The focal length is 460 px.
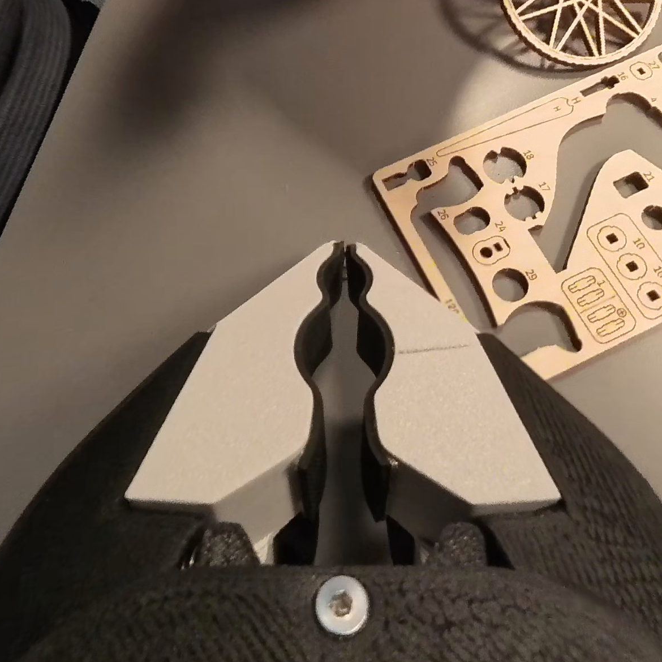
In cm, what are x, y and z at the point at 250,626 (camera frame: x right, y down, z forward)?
(-0.8, 3.1, 5.2)

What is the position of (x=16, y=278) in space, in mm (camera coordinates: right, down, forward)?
(-112, -20, 167)

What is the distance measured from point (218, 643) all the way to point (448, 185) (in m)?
0.149

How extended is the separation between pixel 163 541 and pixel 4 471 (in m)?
0.121

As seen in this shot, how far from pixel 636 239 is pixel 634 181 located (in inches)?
0.96

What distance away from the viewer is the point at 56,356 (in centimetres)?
15.9

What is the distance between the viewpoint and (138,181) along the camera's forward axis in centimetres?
17.1

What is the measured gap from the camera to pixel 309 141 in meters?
0.168

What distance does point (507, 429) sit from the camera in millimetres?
76

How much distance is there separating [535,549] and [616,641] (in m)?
0.012

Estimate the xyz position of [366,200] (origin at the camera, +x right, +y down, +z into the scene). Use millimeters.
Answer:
(14, -49, 162)

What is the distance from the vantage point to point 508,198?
0.515 feet

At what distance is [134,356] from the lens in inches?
6.18

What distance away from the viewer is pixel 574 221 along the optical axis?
15.4 cm

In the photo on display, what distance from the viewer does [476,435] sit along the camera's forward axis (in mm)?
75

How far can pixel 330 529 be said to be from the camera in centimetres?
14.1
